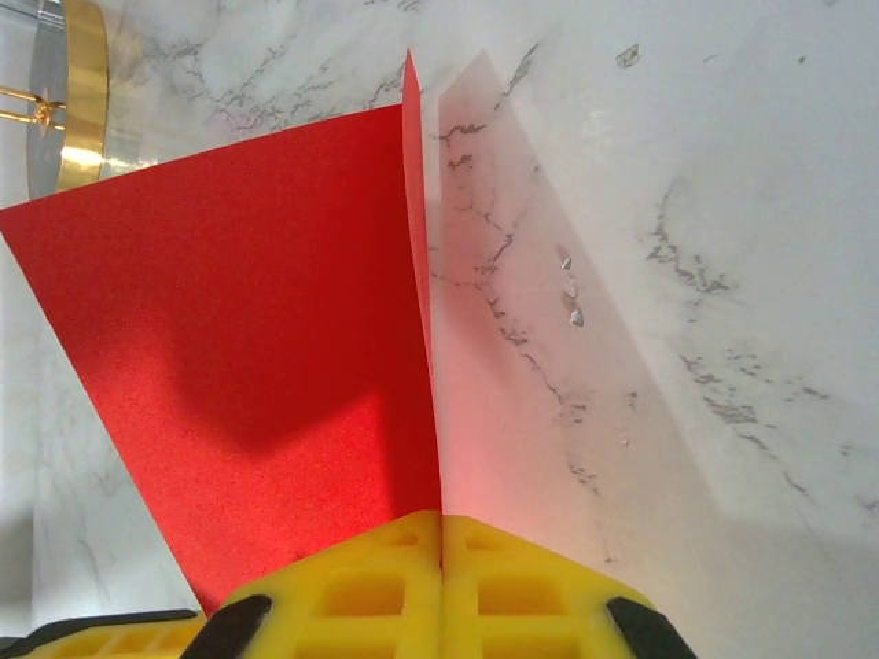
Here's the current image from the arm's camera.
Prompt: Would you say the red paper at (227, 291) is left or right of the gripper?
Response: Left.

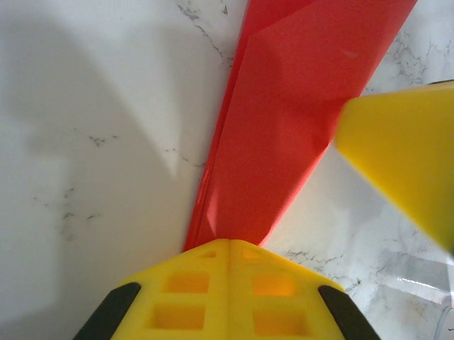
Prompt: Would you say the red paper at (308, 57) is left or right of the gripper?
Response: Right.

